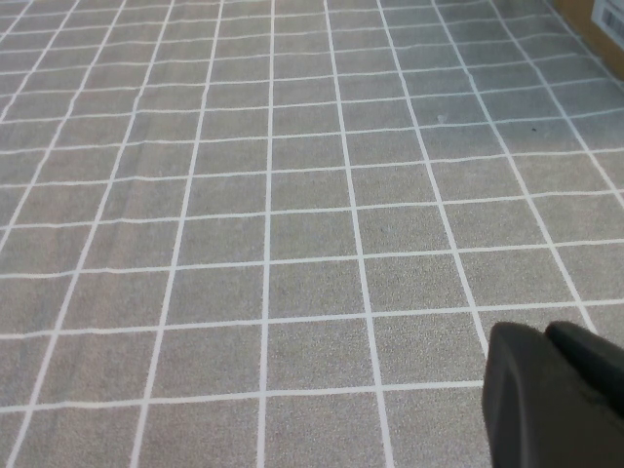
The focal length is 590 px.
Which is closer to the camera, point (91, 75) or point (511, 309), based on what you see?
point (511, 309)

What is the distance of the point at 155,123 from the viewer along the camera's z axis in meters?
0.39

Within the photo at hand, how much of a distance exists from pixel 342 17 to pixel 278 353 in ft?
1.07

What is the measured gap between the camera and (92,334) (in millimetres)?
264

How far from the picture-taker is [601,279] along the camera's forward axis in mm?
277

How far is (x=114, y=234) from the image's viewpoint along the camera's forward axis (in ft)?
1.02

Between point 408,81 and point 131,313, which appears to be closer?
point 131,313

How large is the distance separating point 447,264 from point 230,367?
0.376 feet

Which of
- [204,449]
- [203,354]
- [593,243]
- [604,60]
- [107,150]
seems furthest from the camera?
[604,60]

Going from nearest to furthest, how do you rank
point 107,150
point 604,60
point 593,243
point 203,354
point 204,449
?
point 204,449 → point 203,354 → point 593,243 → point 107,150 → point 604,60

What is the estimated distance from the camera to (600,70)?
1.327ft

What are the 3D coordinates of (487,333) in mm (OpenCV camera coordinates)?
(77, 37, 256)

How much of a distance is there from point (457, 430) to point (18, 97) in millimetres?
370

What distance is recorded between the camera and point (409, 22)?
466 mm

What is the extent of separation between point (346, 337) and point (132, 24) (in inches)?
14.50

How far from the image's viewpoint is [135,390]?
243 millimetres

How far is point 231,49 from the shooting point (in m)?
0.45

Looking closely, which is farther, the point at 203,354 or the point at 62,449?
the point at 203,354

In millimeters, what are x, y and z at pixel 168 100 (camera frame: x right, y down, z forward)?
(-96, -100, 407)

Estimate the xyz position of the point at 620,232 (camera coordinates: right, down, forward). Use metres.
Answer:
(0.156, -0.007, 0.299)

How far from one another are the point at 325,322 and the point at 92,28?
368mm

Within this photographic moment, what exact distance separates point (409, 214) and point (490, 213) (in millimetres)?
42

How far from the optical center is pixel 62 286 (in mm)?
287
